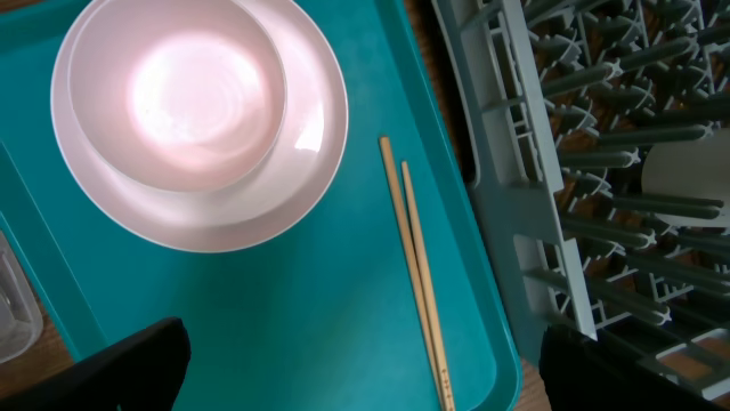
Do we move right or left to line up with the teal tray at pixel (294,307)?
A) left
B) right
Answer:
A
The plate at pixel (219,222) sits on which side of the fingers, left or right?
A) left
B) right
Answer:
A
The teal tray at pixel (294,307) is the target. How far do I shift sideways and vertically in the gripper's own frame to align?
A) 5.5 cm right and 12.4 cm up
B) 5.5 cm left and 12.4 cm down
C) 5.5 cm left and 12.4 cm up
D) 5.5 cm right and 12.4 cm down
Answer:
B
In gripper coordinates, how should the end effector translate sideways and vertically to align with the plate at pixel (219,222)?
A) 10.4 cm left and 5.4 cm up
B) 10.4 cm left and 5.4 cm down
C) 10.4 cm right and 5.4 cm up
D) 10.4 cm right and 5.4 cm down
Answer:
B
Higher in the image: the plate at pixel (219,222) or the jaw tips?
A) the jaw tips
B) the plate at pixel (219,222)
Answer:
B
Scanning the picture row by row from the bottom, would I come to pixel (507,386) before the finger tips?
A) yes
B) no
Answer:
A
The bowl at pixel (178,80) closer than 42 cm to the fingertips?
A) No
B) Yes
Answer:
B
